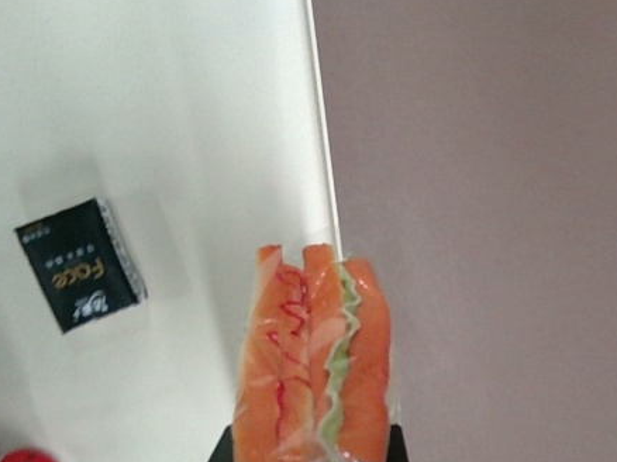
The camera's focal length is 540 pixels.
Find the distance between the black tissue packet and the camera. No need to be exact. Roughly 335 millimeters
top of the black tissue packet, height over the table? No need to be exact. Roughly 30 millimeters
